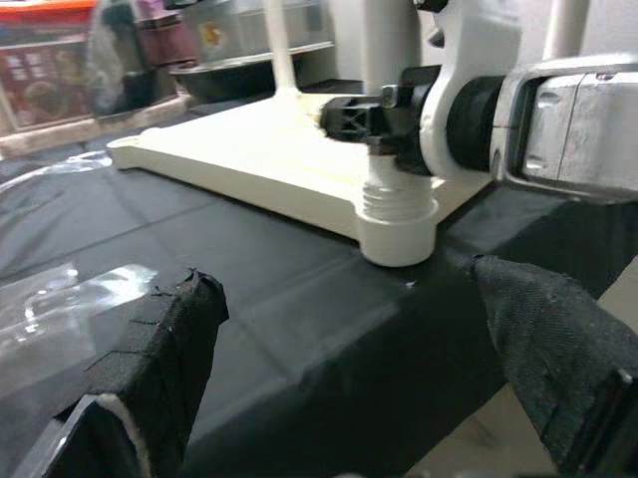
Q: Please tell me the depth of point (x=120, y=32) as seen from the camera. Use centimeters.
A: 117.3 centimeters
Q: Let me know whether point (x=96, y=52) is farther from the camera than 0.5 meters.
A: yes
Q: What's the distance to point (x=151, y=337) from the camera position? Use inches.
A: 2.8 inches
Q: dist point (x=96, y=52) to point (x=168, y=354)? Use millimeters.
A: 1322 millimeters
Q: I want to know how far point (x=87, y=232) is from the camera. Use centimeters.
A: 42.3 centimeters
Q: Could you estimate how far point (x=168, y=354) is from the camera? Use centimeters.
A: 7.3 centimeters
